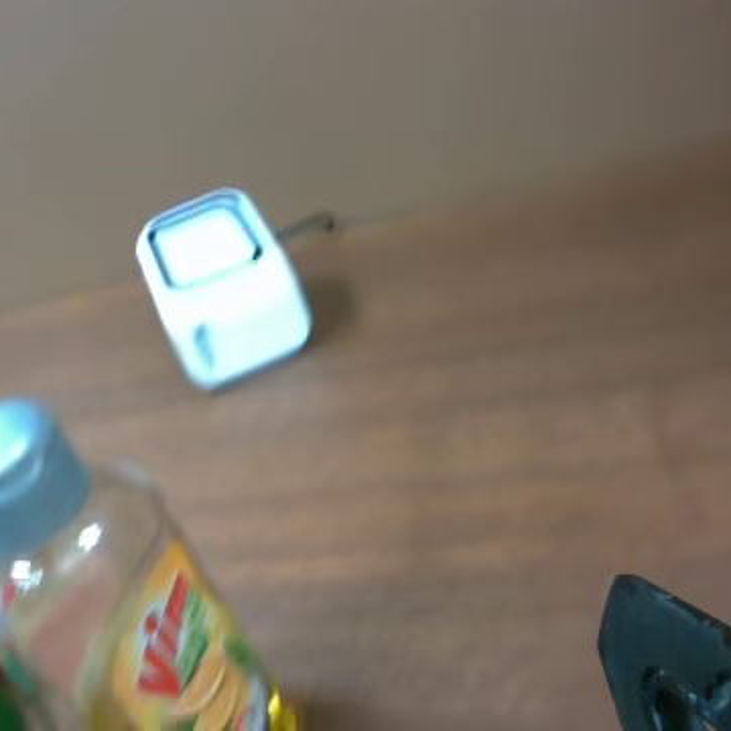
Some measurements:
The photo places the scanner at a depth of 0.43 meters.
From the end effector fingertips to the bottle it is 0.08 meters.
